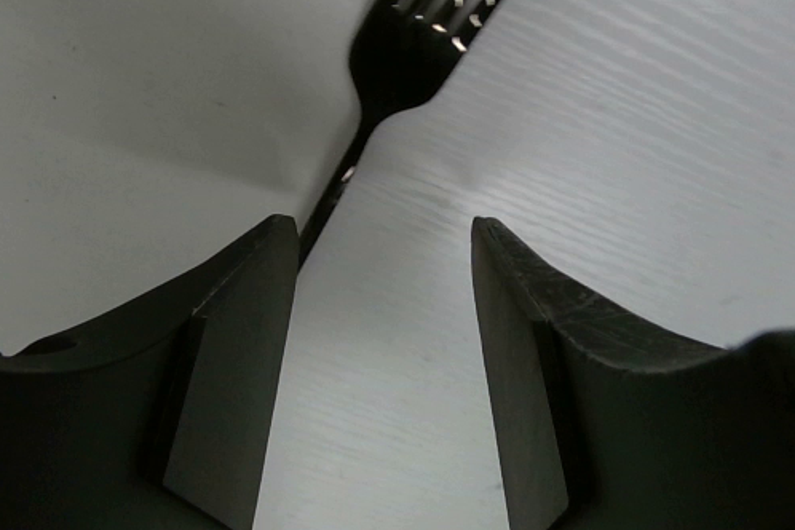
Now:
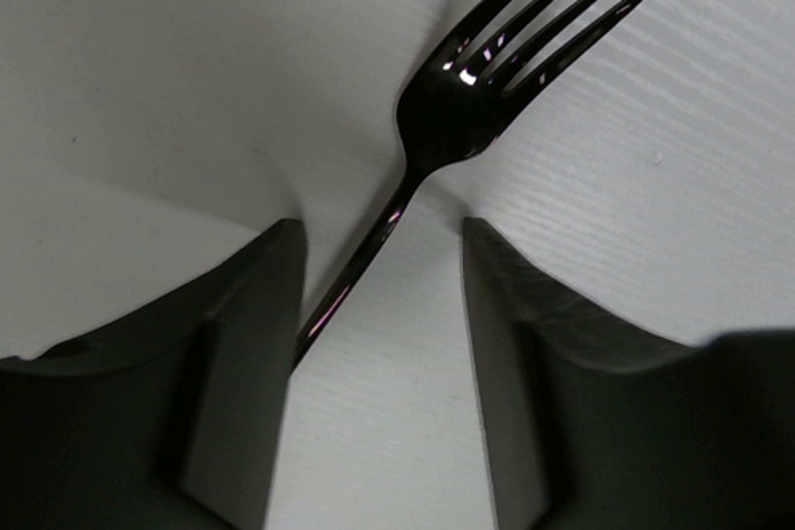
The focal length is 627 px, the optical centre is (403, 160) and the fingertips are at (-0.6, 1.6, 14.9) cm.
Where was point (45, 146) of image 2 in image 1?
[28, 104]
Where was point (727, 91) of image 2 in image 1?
[662, 32]
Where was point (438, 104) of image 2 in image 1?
[386, 52]
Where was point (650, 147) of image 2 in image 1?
[592, 90]
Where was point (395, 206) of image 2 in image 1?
[351, 159]
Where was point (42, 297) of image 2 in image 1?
[29, 256]
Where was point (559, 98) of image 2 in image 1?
[500, 43]
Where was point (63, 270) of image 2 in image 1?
[48, 228]
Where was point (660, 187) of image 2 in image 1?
[608, 133]
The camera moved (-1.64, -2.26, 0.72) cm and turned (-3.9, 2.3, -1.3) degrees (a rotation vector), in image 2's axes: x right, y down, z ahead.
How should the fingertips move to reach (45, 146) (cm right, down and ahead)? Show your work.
Match in image 1: (28, 104)
Lens distortion: small
Without the rotation = (28, 104) rotated by (3.9, -2.3, 1.3) degrees = (-9, 50)
Parallax in y = 50 - 146 = -96 px
Pixels from centre = 50 - 160 = -110 px
Depth = (focal length * move down - pixels from centre * move ahead) / parallax = (627 * (-2.26) - (-110) * 0.72) / (-96) = (-1417.02 - (-79.2)) / (-96) = -1337.82 / (-96) = 13.9 cm
Right of the camera = (x - centre x) * depth / focal length = (45 - 403) * 13.9 / 627 = -7.9 cm
Down from the camera = (y - centre y) * depth / focal length = (146 - 160) * 13.9 / 627 = -0.3 cm
From the fingertips = (right, down, depth) - fingertips = (-7.9, -0.3, 13.9) - (-0.6, 1.6, 14.9) = (-7.3, -1.9, -1.0) cm
Would closing now pinch that exact spot? no
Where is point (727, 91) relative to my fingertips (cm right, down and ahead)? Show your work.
Match in image 1: (662, 32)
Lens distortion: small
Without the rotation = (662, 32) rotated by (3.9, -2.3, 1.3) degrees = (640, -5)
Parallax in y = -5 - 91 = -96 px
Pixels from centre = -5 - 160 = -165 px
Depth = (focal length * move down - pixels from centre * move ahead) / parallax = (627 * (-2.26) - (-165) * 0.72) / (-96) = (-1417.02 - (-118.8)) / (-96) = -1298.22 / (-96) = 13.5 cm
Right of the camera = (x - centre x) * depth / focal length = (727 - 403) * 13.5 / 627 = 7.0 cm
Down from the camera = (y - centre y) * depth / focal length = (91 - 160) * 13.5 / 627 = -1.5 cm
From the fingertips = (right, down, depth) - fingertips = (7.0, -1.5, 13.5) - (-0.6, 1.6, 14.9) = (7.6, -3.1, -1.4) cm
Would closing now pinch that exact spot? no
